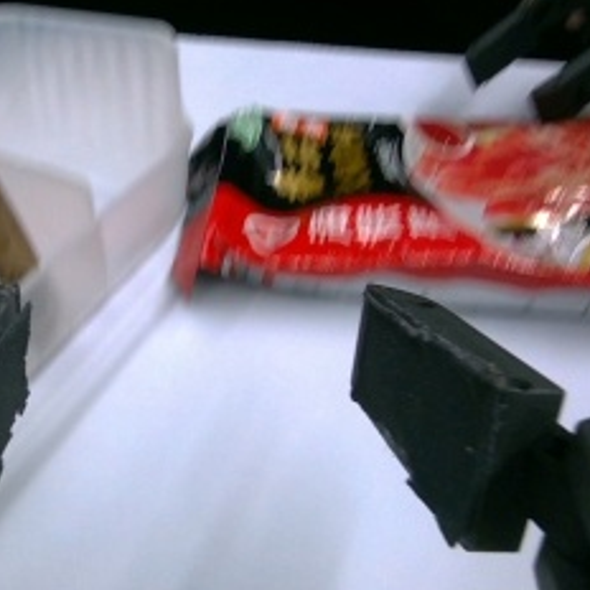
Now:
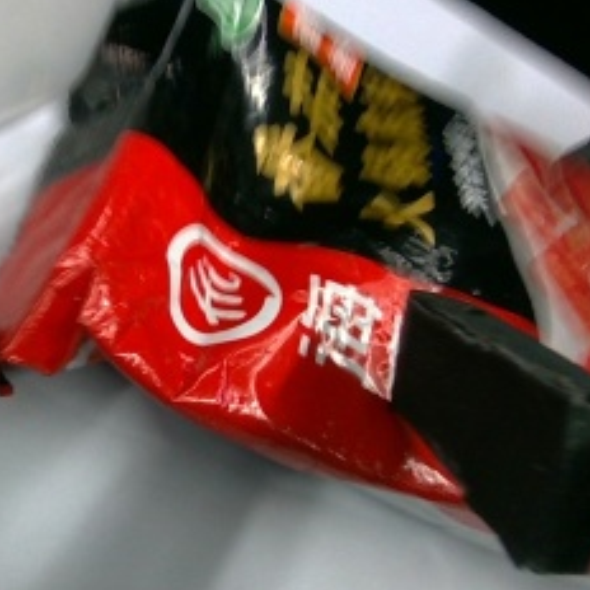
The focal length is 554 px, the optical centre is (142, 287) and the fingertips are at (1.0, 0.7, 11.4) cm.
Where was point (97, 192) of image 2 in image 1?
[208, 220]
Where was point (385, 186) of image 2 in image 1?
[344, 180]
